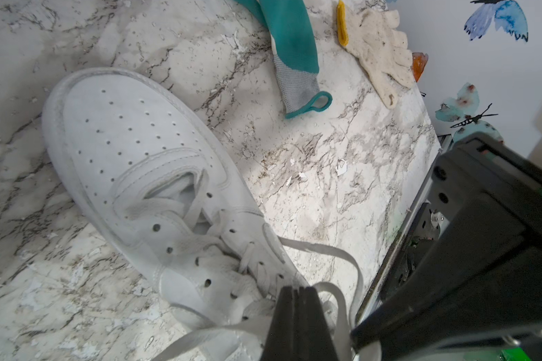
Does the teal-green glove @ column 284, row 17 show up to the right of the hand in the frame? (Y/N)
N.
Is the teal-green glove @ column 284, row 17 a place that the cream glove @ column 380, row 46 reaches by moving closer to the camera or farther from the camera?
Closer.
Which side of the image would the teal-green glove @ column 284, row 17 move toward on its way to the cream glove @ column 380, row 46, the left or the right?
Right.
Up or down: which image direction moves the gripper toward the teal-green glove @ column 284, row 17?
Up.
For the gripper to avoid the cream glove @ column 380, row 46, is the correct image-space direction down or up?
Down.
